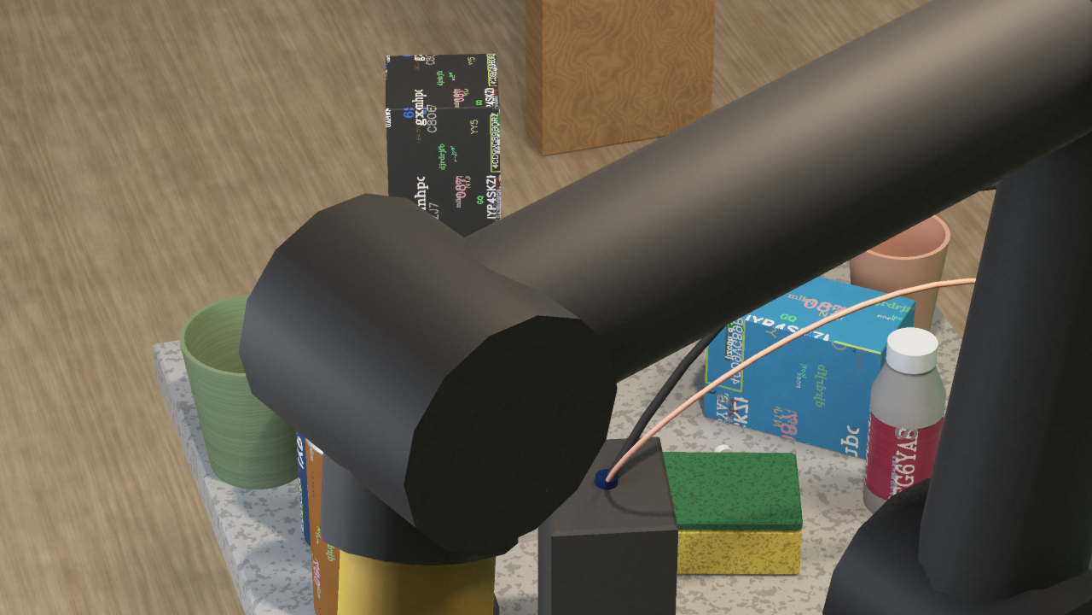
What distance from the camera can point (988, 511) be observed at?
1391 millimetres

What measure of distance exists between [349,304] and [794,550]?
2.128 feet

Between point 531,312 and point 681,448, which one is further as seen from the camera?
point 681,448

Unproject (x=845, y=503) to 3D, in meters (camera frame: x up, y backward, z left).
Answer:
(-0.120, -1.851, -0.184)

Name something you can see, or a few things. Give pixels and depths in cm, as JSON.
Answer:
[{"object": "sponge", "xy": [736, 512], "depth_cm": 177.8}]

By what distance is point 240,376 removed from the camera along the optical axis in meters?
1.798

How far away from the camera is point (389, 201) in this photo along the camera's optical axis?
1243 mm

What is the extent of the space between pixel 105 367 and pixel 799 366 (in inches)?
54.16

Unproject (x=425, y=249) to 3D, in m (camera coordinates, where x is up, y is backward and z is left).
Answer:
(0.023, -1.204, 0.048)

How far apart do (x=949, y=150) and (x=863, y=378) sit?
2.030ft

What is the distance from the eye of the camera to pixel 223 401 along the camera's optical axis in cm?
181.7

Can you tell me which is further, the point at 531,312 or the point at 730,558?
the point at 730,558

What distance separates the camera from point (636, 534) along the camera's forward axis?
160.2 centimetres

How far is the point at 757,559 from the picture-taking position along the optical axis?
1.784m

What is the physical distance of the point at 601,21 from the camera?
3.381 meters

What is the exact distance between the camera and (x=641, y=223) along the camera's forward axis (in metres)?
1.213

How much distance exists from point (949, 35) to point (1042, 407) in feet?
0.651

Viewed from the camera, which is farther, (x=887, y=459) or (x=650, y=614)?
(x=887, y=459)
